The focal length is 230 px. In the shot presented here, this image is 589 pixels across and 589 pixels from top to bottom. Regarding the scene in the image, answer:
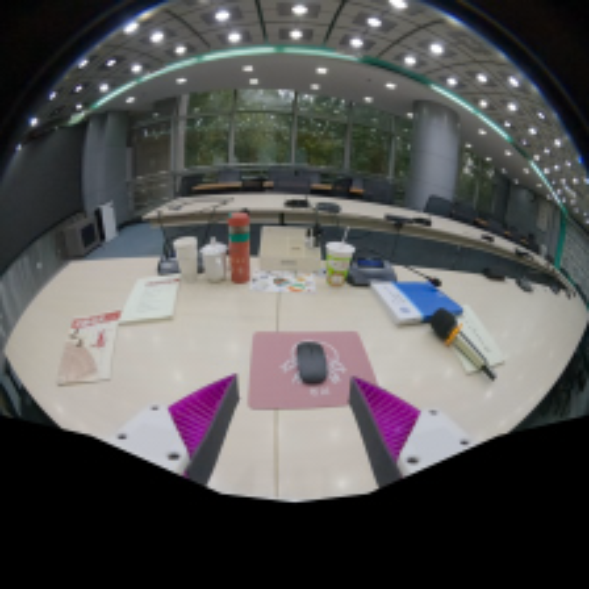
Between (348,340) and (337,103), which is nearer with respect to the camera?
(348,340)

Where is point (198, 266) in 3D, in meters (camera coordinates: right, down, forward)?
(-0.348, -0.097, 0.778)

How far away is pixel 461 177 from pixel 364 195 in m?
4.605

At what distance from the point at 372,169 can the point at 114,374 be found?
610.0 cm

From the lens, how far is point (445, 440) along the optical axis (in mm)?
65

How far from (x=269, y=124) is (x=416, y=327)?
5.378 m

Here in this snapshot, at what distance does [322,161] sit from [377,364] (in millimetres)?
5453

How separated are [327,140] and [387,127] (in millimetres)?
1671

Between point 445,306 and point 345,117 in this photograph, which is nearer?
point 445,306

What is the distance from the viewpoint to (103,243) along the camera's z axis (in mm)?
3235

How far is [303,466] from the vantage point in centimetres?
28.2

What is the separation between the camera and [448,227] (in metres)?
2.022

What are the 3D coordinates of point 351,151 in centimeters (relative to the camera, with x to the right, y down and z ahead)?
(135.5, -344.4, 466.6)

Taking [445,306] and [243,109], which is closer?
[445,306]

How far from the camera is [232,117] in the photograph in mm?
3892

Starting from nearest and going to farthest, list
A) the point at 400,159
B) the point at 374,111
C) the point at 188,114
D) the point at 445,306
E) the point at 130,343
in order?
the point at 130,343 < the point at 445,306 < the point at 188,114 < the point at 374,111 < the point at 400,159

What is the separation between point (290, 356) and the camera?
0.488m

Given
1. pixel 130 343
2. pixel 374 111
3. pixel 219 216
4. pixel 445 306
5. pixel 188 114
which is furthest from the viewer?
pixel 374 111

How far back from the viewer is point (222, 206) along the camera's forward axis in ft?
5.982

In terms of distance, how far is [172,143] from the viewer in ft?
12.592

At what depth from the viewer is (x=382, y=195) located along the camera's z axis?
3.250m

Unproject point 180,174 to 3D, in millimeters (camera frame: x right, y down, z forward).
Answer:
(-2679, -2777, 4351)

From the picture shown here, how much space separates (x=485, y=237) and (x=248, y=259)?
2.785m
